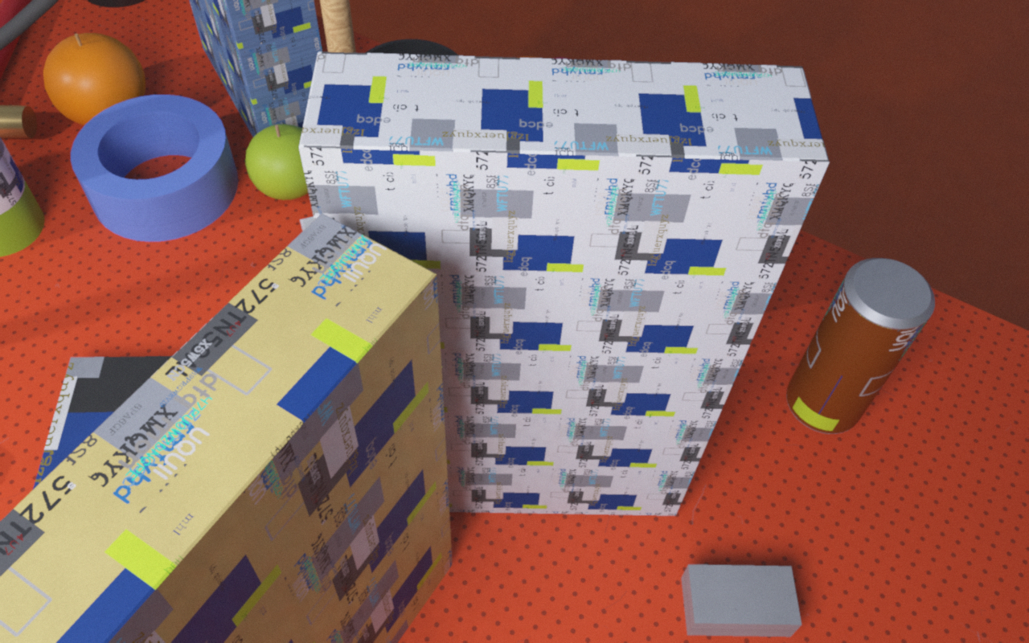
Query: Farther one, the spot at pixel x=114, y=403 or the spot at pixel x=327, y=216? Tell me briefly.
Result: The spot at pixel x=114, y=403.
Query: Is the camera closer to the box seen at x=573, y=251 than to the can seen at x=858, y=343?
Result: Yep.
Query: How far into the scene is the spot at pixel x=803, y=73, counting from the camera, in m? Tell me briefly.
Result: Looks like 0.365m.
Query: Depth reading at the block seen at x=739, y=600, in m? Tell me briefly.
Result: Close to 0.540m.
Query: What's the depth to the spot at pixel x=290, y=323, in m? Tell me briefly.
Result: 0.318m from the camera.
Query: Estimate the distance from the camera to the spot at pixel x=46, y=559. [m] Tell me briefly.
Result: The spot at pixel x=46, y=559 sits about 0.267m away.
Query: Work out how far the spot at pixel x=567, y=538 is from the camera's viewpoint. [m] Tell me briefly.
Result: The camera is 0.583m from the spot at pixel x=567, y=538.
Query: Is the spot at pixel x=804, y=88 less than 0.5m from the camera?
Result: Yep.
